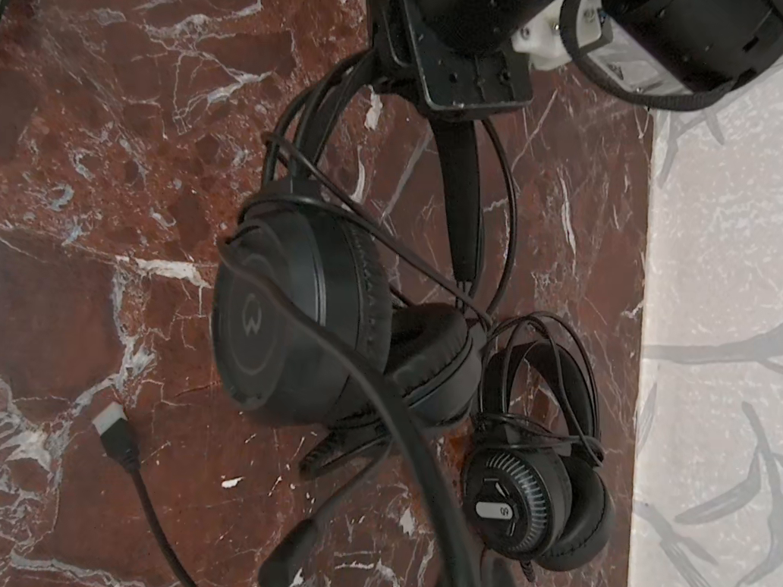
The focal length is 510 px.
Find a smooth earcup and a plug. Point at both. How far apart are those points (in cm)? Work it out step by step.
Smooth earcup: at (586, 535), depth ≈ 46.2 cm
Plug: at (115, 430), depth ≈ 31.2 cm
Difference in the image plane ≈ 34.5 cm
Depth difference = 46.2 - 31.2 = 15.0 cm
Total distance = √(difference in the image plane² + depth difference²) = √(34.5² + 15.0²) = 37.6 cm
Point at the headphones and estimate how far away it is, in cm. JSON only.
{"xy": [535, 497], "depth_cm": 42.4}
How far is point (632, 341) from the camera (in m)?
0.715
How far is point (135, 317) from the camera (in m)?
0.323
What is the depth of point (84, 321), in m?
0.306
